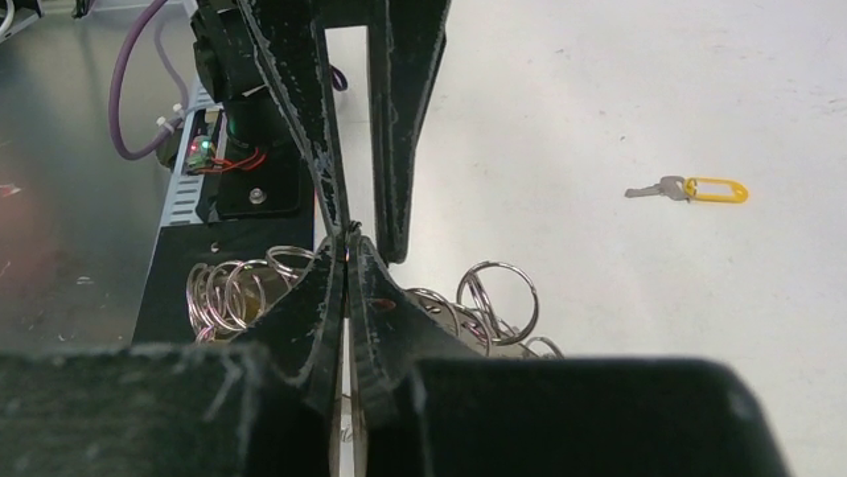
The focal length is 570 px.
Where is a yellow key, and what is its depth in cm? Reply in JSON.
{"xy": [707, 189], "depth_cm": 45.5}
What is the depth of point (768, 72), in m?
0.55
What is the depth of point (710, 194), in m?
0.45
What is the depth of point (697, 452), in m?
0.03
